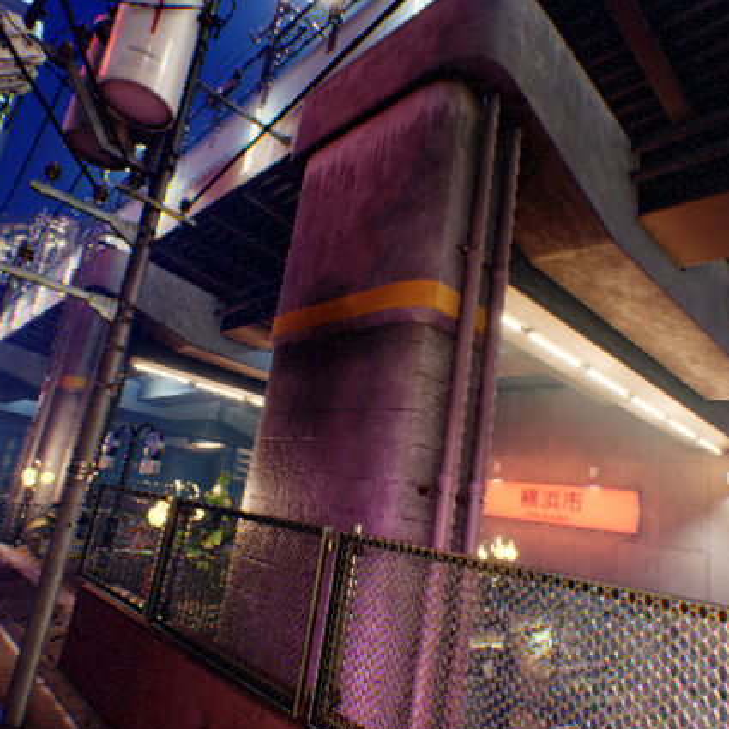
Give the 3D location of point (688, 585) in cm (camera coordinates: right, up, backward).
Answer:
(1079, -738, -1822)

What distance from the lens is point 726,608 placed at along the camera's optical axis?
79.1 inches

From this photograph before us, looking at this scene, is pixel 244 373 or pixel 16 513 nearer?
pixel 16 513

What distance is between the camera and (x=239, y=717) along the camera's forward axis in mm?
3869

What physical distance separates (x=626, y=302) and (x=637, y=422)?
489 inches

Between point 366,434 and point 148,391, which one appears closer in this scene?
point 366,434

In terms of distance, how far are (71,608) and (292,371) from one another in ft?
17.5

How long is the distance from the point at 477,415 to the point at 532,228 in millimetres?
3918

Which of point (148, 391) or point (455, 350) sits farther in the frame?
point (148, 391)

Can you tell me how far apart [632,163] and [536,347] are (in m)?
3.89

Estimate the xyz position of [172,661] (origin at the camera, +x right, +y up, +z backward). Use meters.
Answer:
(-1.69, -2.61, -4.72)

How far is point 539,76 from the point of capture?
7.32m

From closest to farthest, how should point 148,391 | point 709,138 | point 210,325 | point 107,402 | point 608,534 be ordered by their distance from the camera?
point 107,402 < point 709,138 < point 210,325 < point 608,534 < point 148,391

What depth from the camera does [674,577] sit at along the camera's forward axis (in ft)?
60.9

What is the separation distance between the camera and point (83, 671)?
598 cm

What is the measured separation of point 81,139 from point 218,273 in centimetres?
1188

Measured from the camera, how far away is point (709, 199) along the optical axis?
28.0ft

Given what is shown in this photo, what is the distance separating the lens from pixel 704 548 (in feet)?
59.8

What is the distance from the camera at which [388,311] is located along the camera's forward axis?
6527mm

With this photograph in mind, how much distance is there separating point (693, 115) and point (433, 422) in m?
7.03

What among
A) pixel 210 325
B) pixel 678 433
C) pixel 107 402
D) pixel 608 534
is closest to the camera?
pixel 107 402

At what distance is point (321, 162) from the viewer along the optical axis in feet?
28.8

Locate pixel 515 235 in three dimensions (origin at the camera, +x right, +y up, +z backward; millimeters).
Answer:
(2465, 2098, -9089)
